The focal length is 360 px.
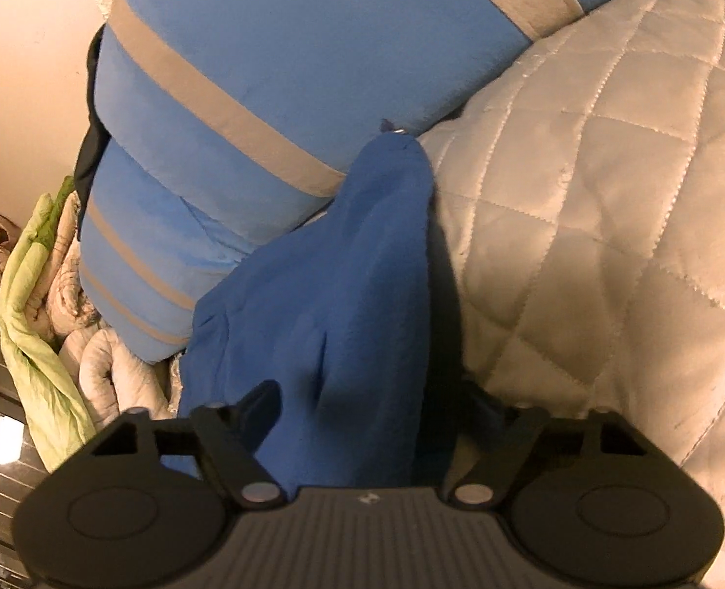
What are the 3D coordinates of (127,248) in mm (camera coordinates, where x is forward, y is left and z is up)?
(494, 378, 75)

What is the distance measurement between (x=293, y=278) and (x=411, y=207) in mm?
122

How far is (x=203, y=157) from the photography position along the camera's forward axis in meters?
0.31

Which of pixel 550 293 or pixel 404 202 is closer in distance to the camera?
pixel 550 293

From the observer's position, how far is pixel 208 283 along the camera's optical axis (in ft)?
1.61

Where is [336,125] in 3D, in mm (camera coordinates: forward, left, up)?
(248, 19, 125)

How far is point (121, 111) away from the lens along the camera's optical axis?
0.978ft

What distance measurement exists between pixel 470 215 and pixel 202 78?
237 millimetres

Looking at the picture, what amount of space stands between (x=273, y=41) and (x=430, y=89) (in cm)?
11.2

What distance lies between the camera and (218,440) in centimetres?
7.3

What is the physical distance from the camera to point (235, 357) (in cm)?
30.9

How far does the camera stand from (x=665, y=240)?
8.4 cm

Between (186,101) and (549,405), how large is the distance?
338mm

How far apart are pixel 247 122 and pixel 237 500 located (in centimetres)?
28.3

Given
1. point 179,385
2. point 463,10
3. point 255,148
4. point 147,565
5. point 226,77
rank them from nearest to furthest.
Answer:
point 147,565 < point 463,10 < point 226,77 < point 255,148 < point 179,385

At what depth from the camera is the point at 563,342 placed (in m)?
0.12

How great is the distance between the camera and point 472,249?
169 mm

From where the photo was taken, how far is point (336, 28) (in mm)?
182

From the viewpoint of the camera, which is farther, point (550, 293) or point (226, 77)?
point (226, 77)

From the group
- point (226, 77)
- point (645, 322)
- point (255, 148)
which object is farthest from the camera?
point (255, 148)

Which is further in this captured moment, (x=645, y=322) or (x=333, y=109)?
(x=333, y=109)

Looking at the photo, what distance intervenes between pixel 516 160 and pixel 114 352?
92.0 cm

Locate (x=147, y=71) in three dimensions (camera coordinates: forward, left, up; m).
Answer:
(0.243, 0.197, 0.205)
